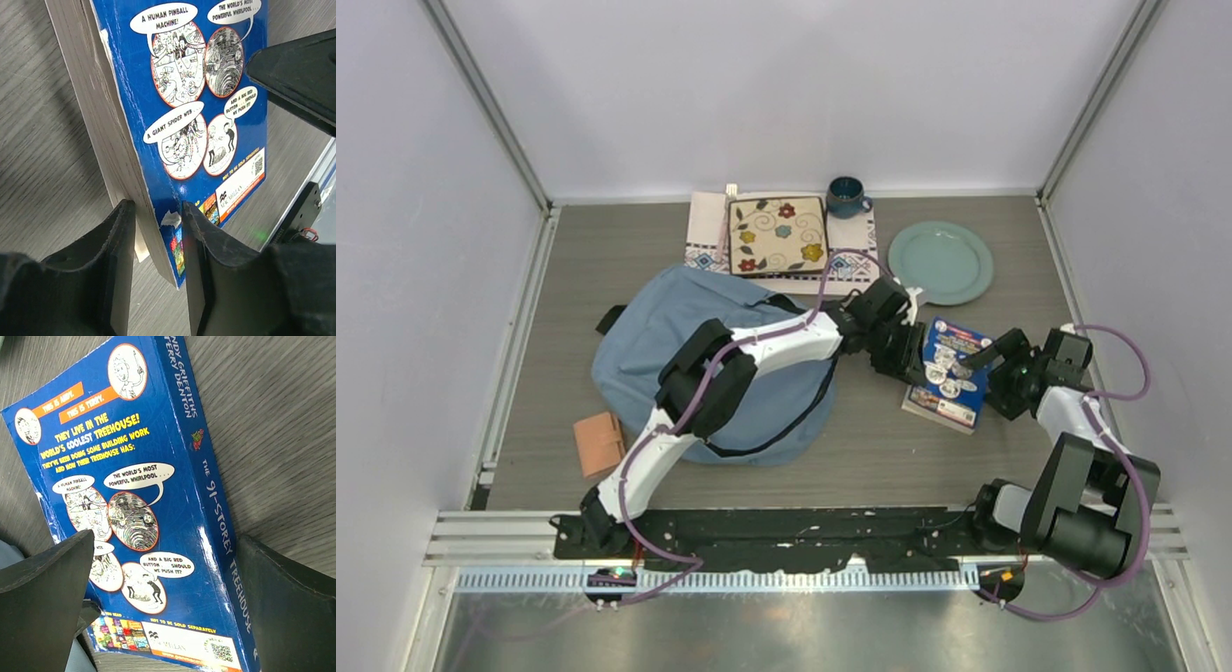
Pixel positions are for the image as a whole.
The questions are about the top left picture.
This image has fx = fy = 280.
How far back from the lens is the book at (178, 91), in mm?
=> 131 mm.
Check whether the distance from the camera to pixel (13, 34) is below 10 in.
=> Yes.
